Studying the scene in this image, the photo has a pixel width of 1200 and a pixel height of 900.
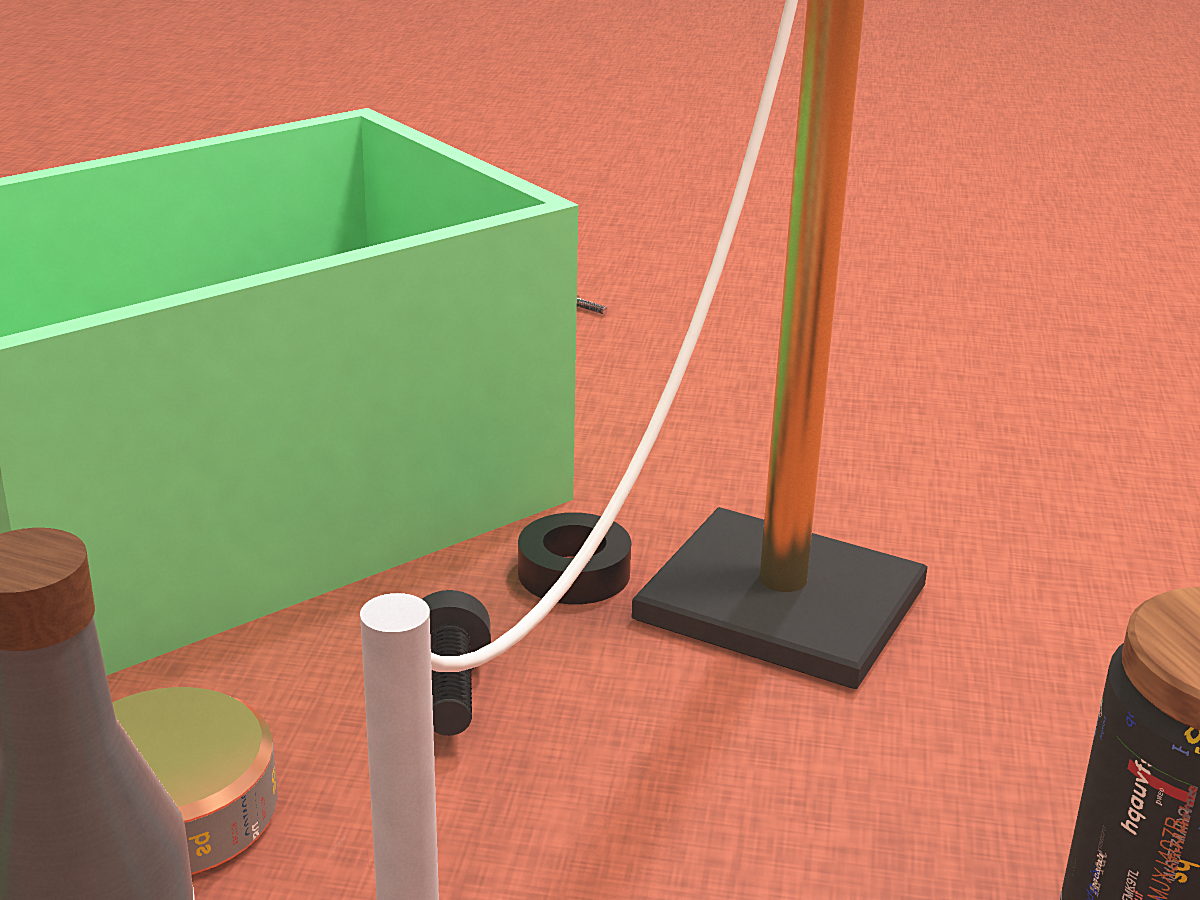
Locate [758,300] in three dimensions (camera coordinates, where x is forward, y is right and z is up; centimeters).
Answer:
(114.1, 11.1, 10.5)

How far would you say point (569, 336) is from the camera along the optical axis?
2.761 ft

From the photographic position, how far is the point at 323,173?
93.2 centimetres

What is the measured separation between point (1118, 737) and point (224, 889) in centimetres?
33.6

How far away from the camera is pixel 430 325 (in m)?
0.78

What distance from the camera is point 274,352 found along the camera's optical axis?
73.1cm

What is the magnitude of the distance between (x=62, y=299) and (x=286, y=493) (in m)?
0.20

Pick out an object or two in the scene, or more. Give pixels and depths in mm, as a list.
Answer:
- bolt [591, 306]: 1111 mm

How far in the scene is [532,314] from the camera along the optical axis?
0.82 meters

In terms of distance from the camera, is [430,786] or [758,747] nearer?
[430,786]

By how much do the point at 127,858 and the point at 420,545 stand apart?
0.41m

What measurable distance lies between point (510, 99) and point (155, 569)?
91.7cm

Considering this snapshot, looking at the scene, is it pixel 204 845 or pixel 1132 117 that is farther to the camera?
pixel 1132 117

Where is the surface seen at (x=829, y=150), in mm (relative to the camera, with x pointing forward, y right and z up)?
(682, 96, 126)

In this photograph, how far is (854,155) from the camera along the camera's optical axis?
1.43 metres

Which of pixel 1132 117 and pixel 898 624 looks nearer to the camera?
pixel 898 624

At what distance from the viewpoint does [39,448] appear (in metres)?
0.68

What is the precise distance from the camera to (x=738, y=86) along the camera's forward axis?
1.61 m
